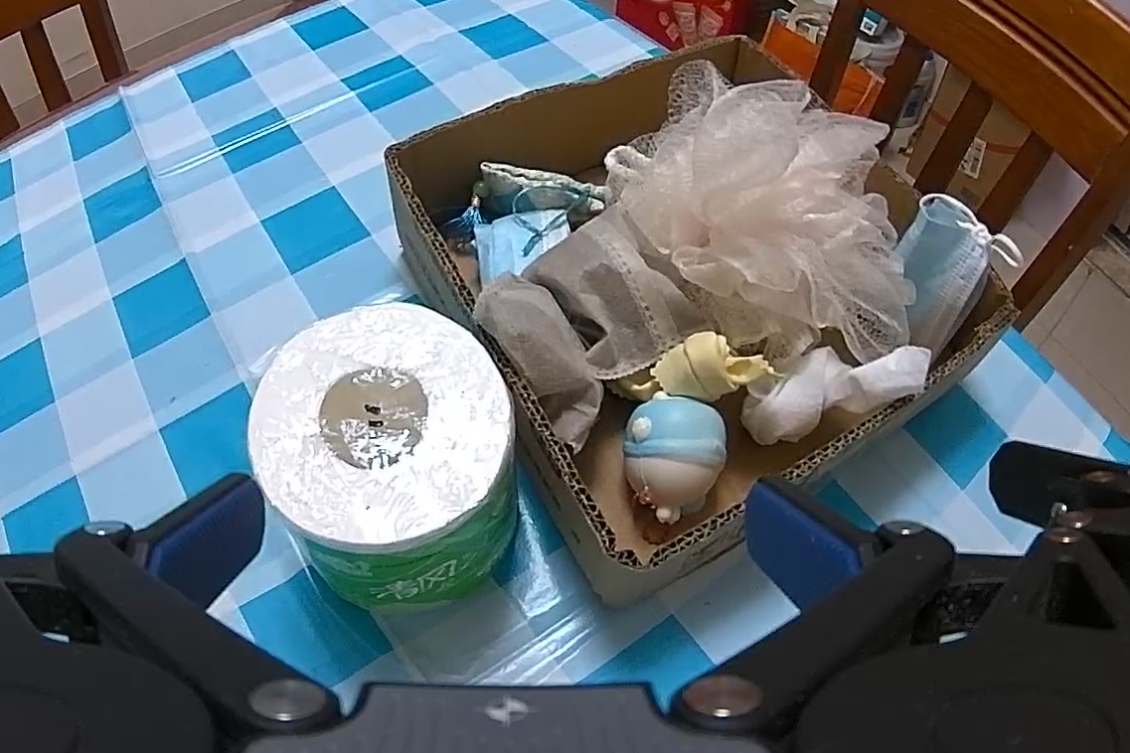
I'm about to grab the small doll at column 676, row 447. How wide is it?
About 4.5 cm.
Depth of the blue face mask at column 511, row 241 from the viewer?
Approximately 38.2 cm.
